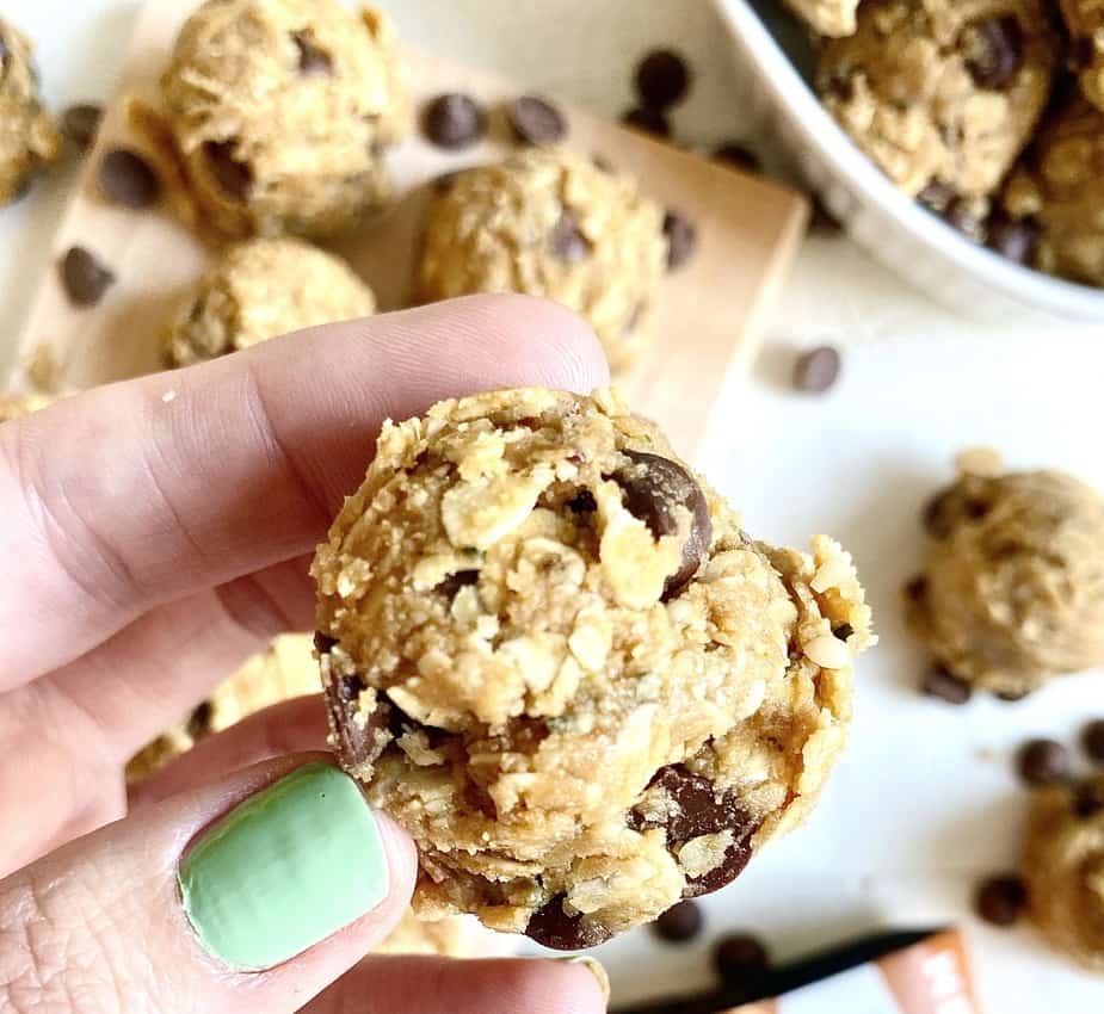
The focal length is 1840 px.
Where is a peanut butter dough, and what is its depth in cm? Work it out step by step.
Location: (575, 666)
Endpoints: (380, 437), (752, 852)
Apparent size = sqrt((752 - 380)^2 + (852 - 437)^2) = 557 px
Actual size: about 4.0 cm
Distance = focal length * actual size / apparent size = 1840 * 4.0 / 557 = 13.2 cm
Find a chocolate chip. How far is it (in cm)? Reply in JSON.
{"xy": [662, 506], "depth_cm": 13.1}
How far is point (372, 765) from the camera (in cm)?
13.6
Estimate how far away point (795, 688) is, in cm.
13.8
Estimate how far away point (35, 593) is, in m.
0.176
